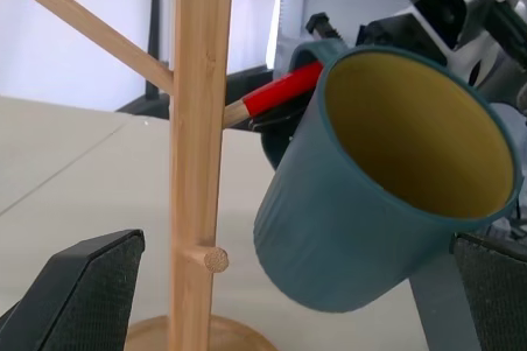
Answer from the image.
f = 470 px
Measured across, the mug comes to 3.3 inches.
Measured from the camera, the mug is 5.9 inches away.
